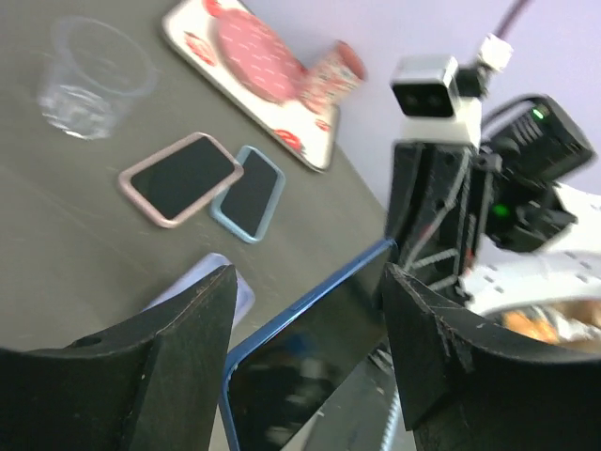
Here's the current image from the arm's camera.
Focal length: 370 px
For the longest reach from an image edge to the phone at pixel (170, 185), should the arm enter from the left or right edge?
Answer: right
Where, left or right, would the phone be in a top-bottom flipped copy of the picture?
Answer: left
